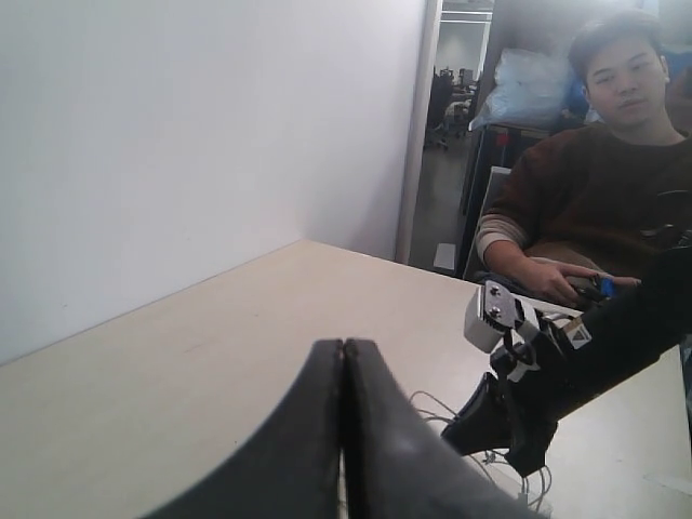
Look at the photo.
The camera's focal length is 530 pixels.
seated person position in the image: x=606, y=216
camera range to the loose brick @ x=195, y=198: not found
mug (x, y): can't see any mug
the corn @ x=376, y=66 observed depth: corn not visible
